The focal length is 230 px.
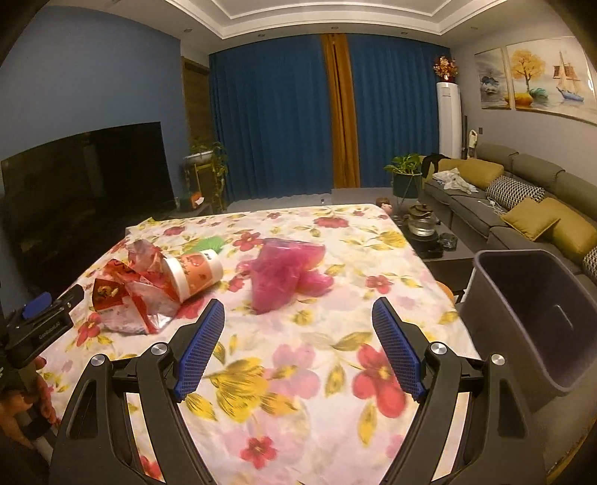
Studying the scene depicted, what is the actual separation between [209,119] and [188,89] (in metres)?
0.657

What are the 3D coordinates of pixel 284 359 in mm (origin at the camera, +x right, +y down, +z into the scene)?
(-12, 118, 218)

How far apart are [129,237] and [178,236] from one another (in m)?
0.227

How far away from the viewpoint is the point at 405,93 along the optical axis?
245.8 cm

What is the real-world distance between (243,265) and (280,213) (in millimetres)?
247

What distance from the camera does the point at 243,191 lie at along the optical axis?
3333 mm

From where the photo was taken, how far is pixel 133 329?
245mm

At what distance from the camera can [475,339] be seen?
0.653 ft

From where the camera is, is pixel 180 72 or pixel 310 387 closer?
pixel 310 387

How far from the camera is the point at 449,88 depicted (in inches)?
80.41

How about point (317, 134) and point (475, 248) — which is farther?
point (317, 134)

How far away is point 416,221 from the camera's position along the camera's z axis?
36.81 inches

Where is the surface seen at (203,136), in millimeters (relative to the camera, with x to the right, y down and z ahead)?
(-1246, -1450, 2682)

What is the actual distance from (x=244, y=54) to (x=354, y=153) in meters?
2.190

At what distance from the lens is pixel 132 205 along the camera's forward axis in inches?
52.38

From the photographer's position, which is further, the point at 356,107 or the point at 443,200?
the point at 356,107

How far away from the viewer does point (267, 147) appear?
3.034m

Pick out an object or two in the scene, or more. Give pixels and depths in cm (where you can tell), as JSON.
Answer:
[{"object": "sofa", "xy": [477, 214], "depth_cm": 136.0}, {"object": "pink bag", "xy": [287, 276], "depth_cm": 28.9}, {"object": "cup", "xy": [196, 276], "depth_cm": 29.9}, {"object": "teapot", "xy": [422, 224], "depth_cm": 92.5}, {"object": "dark grey bin", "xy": [534, 317]}, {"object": "wrapper", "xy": [131, 299], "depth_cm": 25.3}]
